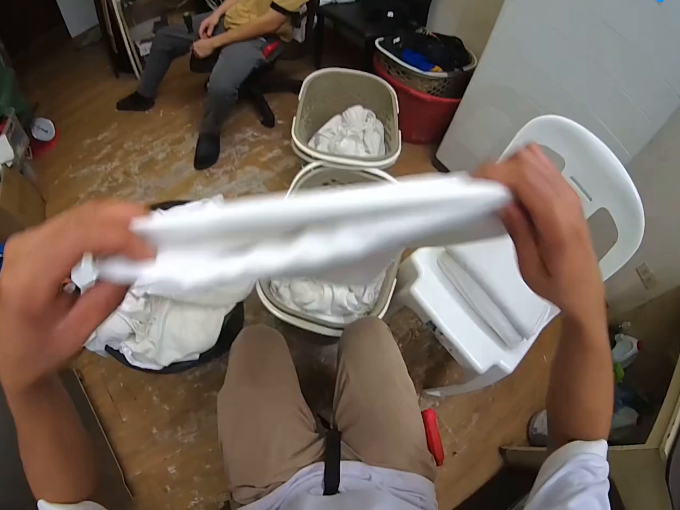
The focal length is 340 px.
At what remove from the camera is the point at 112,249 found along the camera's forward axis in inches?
4.86

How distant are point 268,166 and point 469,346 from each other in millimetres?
1036

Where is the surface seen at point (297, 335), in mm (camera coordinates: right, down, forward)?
(-138, 267, 1075)

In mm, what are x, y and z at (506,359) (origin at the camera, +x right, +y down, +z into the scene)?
(389, 232, 675)

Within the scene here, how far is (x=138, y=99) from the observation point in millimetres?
1441

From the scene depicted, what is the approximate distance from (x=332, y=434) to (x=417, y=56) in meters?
1.28

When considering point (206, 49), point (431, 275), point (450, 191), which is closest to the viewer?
point (450, 191)

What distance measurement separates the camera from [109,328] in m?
0.61

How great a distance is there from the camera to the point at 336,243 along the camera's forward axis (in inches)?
6.76

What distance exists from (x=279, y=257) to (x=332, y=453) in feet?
1.43

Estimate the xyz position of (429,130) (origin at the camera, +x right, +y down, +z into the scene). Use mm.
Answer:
(417, -572, 1420)

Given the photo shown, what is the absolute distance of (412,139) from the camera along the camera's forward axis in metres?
1.52

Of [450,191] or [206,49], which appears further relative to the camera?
[206,49]

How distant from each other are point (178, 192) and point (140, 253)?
126.2 cm

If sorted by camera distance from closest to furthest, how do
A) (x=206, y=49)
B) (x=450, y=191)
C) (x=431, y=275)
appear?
(x=450, y=191) → (x=431, y=275) → (x=206, y=49)

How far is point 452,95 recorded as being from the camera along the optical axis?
129.2cm

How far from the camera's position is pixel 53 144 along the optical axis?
51.12 inches

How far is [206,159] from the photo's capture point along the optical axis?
4.228 feet

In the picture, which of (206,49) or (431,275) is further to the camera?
(206,49)

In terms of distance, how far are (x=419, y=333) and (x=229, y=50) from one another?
3.962 feet

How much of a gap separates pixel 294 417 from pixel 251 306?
0.61 m

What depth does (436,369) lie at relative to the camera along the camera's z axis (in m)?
1.06
